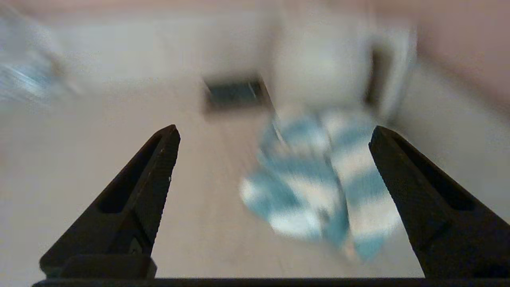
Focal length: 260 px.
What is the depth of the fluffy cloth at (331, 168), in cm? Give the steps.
Actual span ≈ 16.2 cm
Endpoints: (308, 240), (350, 112)
Span in pixels = √((350 - 308)² + (240 - 112)²) = 135 px
Distance from the camera = focal length × actual span / span in pixels = 260 × 16.2 / 135 = 31.2 cm
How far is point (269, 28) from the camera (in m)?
0.593
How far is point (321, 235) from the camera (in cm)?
31.0
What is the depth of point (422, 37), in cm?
30.8
